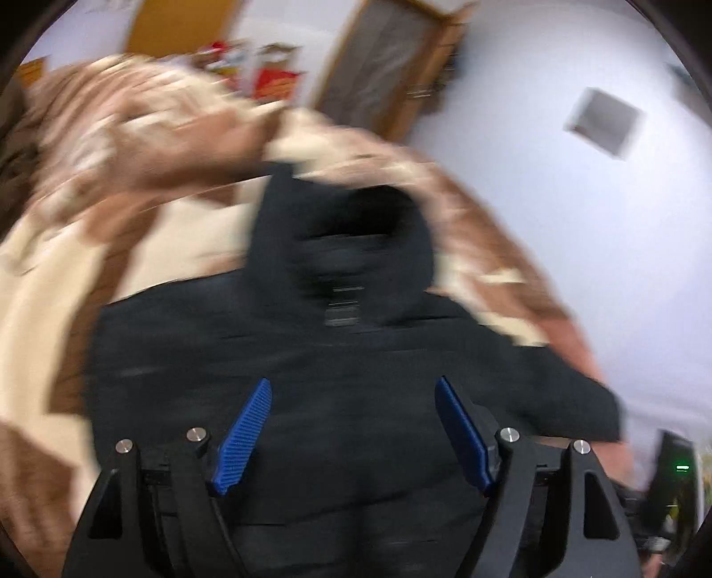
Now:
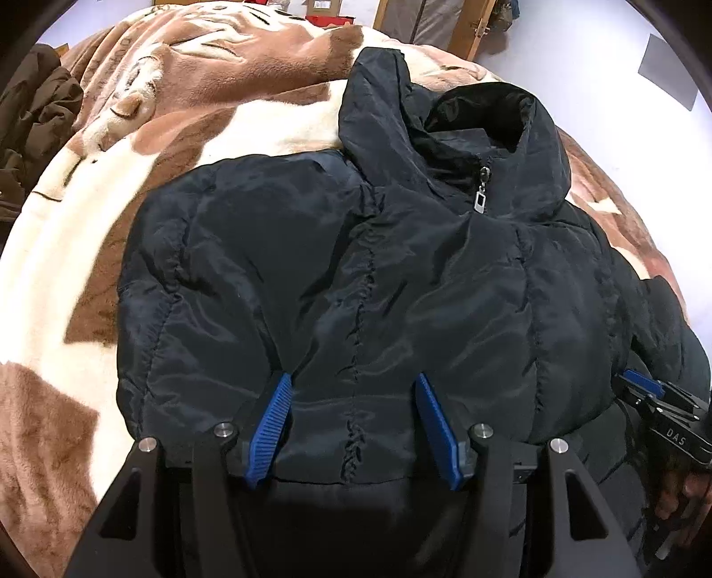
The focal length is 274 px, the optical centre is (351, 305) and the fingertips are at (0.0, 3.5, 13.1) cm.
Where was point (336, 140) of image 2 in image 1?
[244, 250]
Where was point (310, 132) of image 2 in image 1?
[223, 241]
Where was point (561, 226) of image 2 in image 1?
[421, 324]
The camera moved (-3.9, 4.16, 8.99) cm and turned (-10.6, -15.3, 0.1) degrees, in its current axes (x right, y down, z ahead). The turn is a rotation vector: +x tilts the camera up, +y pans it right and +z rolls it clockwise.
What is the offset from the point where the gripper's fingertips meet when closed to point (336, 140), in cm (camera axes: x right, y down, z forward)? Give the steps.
In image 1: (244, 250)
Lens distortion: too large to triangulate
Estimated depth ≈ 26.1 cm
Right of the camera ≈ -1.6 cm
Down from the camera ≈ -18.1 cm
Offset = (right, down, depth) - fingertips = (-1.6, -18.1, 26.1) - (0.0, 3.5, 13.1) = (-1.6, -21.6, 13.0) cm
Would closing now pinch that exact spot? no
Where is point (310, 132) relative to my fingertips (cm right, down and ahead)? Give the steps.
In image 1: (223, 241)
Lens distortion: too large to triangulate
Estimated depth ≈ 25.1 cm
Right of the camera ≈ -4.5 cm
Down from the camera ≈ -18.7 cm
Offset = (right, down, depth) - fingertips = (-4.5, -18.7, 25.1) - (0.0, 3.5, 13.1) = (-4.5, -22.2, 12.0) cm
Would closing now pinch that exact spot? no
